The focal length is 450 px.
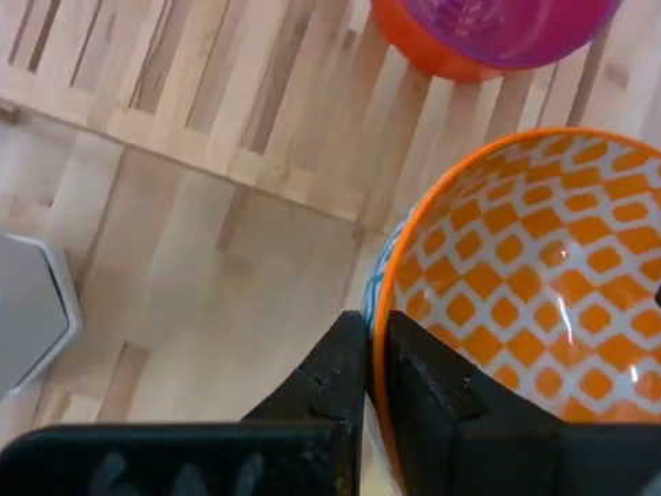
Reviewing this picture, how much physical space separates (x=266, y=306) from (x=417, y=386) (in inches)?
12.84

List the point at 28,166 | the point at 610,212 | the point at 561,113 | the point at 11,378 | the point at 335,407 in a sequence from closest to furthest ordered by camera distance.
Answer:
1. the point at 335,407
2. the point at 610,212
3. the point at 561,113
4. the point at 11,378
5. the point at 28,166

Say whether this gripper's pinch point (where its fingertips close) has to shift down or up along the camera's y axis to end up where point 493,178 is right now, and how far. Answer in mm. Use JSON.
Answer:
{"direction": "up", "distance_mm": 41}

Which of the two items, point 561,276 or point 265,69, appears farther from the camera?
point 265,69

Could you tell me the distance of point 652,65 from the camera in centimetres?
45.6

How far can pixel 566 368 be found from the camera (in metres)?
0.149

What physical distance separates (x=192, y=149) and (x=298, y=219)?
182mm

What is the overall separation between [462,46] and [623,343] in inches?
5.11

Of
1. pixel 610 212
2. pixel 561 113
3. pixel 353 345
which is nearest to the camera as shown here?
pixel 353 345

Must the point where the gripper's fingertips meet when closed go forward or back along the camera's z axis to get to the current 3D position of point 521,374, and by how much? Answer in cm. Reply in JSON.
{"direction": "forward", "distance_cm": 3.8}

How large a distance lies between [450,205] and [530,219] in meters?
0.032

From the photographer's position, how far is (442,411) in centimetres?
6.1

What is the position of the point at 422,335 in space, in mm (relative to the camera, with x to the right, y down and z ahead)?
(19, 18, 90)

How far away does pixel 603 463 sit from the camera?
3.5cm

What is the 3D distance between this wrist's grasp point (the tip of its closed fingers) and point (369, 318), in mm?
11

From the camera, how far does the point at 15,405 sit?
35.5 centimetres

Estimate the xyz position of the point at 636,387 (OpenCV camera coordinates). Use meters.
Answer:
(0.099, 0.045, 0.142)

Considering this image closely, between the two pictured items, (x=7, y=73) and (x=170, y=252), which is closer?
(x=7, y=73)

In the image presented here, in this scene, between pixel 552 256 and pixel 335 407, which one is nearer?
pixel 335 407

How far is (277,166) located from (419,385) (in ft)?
0.553

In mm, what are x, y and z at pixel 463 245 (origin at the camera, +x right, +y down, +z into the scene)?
(42, -1, 141)

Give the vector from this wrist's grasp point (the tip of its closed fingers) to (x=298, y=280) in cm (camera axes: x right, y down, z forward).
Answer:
(-3.9, 0.8, 28.3)

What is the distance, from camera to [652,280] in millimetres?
142

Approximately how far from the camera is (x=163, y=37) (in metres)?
0.213

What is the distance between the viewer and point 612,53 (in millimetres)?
449

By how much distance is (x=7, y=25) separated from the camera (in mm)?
200

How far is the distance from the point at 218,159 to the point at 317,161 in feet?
0.159
